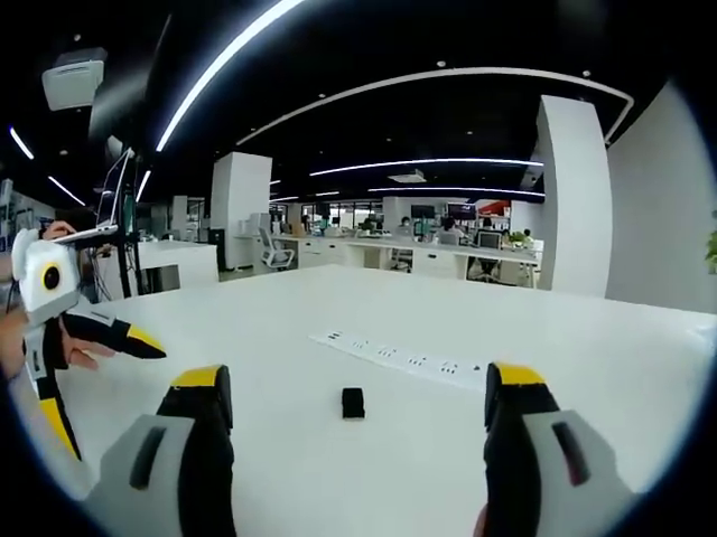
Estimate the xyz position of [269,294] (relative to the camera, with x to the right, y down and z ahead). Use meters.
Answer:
(-0.205, 0.066, 0.525)

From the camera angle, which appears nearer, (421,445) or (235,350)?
(421,445)

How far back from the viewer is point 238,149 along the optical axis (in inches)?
159.86

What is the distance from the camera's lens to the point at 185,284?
161.4cm

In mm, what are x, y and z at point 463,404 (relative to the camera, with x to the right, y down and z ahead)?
(100, 129, 177)

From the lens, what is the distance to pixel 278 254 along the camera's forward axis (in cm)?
317.0

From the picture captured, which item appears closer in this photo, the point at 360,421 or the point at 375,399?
the point at 360,421

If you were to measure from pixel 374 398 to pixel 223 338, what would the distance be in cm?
23.3

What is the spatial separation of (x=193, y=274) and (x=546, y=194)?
3.56m

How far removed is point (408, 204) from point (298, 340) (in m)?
4.67

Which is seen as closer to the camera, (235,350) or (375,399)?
(375,399)

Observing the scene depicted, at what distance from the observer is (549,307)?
1.389ft

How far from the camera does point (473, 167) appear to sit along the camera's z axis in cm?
413.5

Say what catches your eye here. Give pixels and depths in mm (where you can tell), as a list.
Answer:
- long white power strip (403,359): 268 mm
- buckle (353,402): 184 mm
- white pillar (576,196)

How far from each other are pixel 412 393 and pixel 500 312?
12.83 inches

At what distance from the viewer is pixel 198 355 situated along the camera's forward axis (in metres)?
0.24

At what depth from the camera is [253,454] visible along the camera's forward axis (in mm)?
116

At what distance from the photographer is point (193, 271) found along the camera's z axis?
1.66m
